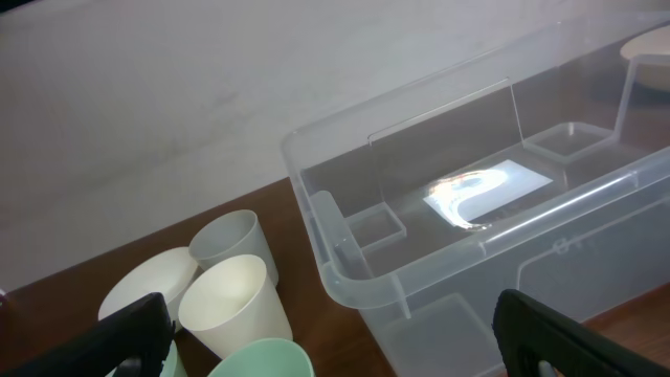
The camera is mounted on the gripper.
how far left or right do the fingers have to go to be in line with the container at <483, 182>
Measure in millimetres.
right 177
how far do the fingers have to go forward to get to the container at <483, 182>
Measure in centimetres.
30.1
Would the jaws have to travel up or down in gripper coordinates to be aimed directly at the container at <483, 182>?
down
